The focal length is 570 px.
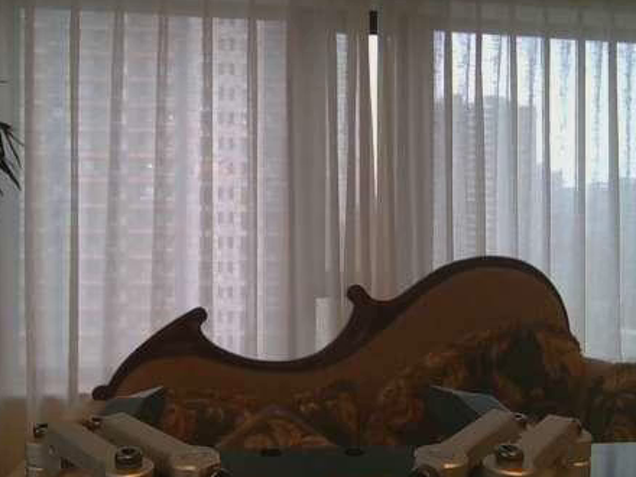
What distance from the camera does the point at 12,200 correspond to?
7.769 feet

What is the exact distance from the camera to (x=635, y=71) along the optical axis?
305.2 centimetres

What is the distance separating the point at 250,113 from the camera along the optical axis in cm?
260.1

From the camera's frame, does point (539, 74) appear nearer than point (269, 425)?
No

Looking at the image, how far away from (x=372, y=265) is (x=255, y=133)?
2.668 feet

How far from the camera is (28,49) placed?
240.8 cm

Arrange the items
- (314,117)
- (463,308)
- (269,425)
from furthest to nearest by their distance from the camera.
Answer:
(314,117) > (463,308) > (269,425)

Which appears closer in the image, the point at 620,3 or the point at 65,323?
the point at 65,323

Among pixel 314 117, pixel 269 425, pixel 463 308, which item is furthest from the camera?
pixel 314 117

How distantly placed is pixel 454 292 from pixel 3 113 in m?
2.01

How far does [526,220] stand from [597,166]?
468 millimetres

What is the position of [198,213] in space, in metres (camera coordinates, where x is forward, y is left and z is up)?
(2.525, 0.538, 0.113)

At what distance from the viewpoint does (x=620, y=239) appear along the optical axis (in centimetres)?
297.6

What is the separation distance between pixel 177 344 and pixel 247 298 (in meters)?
0.69

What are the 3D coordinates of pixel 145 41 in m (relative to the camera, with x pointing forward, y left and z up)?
(2.514, 0.771, 0.877)

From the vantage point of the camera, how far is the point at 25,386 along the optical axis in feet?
7.66

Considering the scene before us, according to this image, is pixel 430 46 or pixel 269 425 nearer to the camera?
pixel 269 425

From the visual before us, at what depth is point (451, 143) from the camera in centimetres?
282.6

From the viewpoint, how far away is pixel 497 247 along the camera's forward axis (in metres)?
2.84

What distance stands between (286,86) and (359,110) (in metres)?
0.36

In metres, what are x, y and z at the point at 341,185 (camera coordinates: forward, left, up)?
(2.688, -0.104, 0.243)

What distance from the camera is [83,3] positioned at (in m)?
2.46

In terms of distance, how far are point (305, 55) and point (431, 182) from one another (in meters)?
0.84
